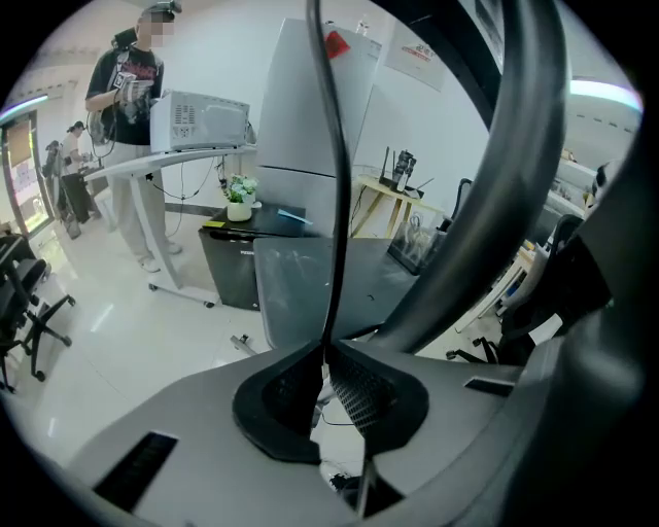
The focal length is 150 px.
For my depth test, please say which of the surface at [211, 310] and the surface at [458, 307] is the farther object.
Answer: The surface at [211, 310]
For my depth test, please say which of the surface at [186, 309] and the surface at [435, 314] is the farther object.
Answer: The surface at [186, 309]
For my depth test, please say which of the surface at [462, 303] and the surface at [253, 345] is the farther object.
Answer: The surface at [253, 345]
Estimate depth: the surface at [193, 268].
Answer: 94.1 centimetres
